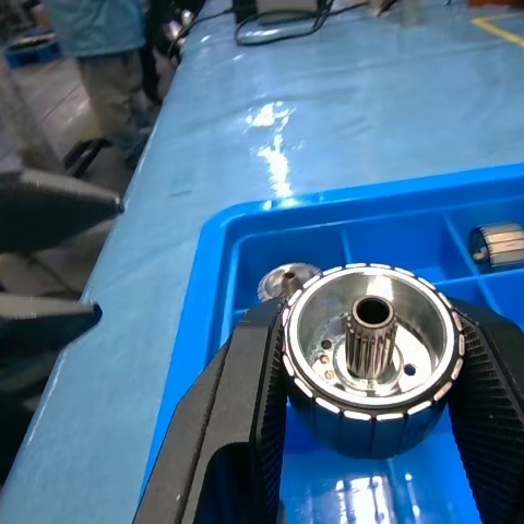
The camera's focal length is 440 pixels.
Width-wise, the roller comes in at 3 cm.
